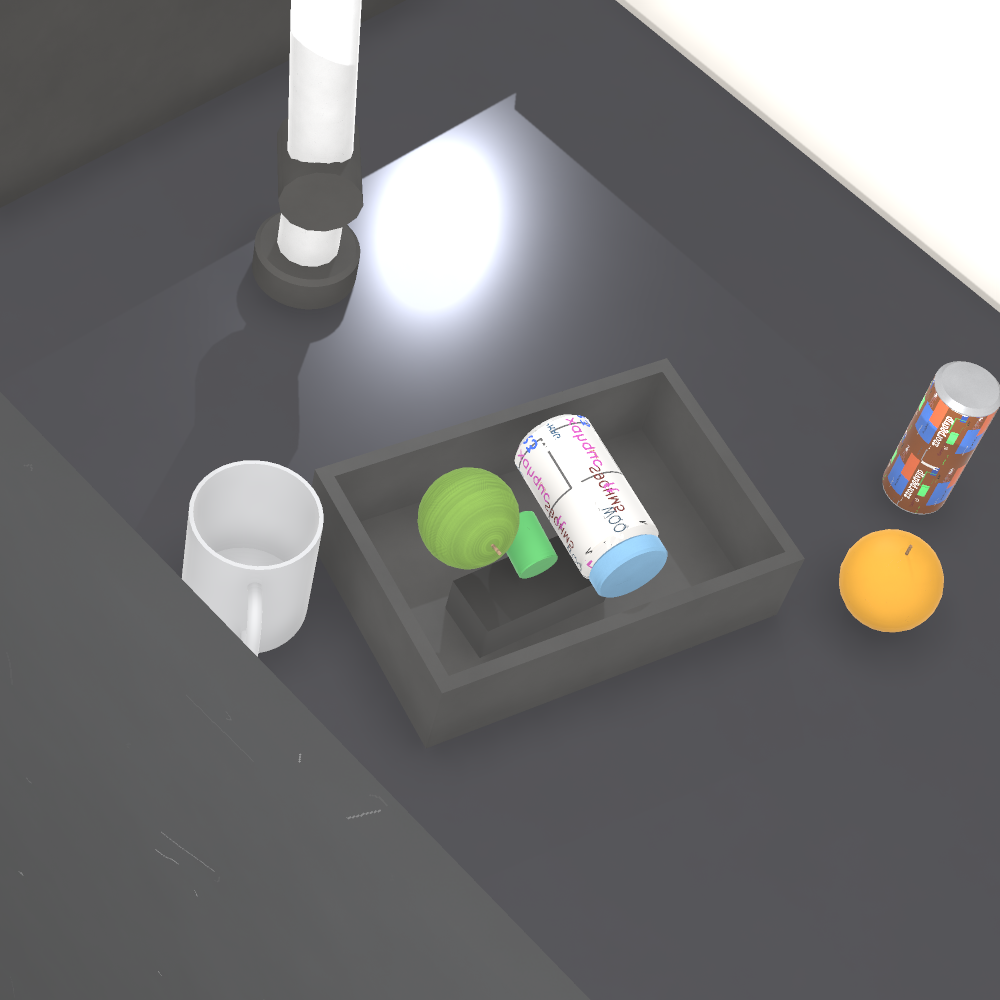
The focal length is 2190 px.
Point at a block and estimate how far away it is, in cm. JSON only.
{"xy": [517, 601], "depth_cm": 157.0}
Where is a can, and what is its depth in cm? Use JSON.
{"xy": [941, 437], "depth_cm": 165.4}
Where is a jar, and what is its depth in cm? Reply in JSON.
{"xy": [590, 505], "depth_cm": 155.6}
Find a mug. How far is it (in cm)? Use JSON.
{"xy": [254, 533], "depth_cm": 158.3}
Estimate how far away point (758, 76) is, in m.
1.978
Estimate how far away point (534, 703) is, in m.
1.560
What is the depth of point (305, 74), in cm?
156.8
